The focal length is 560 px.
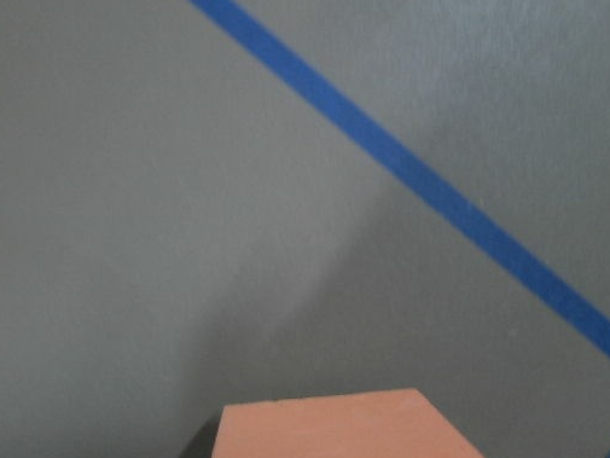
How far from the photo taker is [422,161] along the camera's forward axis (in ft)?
0.63

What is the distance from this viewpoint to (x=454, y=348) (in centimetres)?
19.0

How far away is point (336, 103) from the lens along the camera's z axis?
19.3 cm

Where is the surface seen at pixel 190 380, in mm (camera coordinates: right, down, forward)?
(-38, 50, 184)

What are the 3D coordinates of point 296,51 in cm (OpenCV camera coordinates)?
(-0.3, -6.1, 19.3)

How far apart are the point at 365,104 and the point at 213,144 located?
0.05 meters

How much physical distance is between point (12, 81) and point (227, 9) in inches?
3.00

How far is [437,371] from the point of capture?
19.0 centimetres

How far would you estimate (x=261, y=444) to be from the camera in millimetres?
137

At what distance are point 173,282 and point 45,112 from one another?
71 mm

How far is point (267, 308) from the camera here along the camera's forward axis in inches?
7.37

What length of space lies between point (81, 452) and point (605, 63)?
224 millimetres

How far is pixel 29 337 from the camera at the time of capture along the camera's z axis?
182 mm

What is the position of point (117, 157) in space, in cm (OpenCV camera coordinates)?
(-6.3, -2.4, 18.7)

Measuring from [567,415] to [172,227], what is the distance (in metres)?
0.15

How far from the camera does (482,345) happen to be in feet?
0.63

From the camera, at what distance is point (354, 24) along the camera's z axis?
194mm

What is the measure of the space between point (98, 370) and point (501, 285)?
13.9 cm
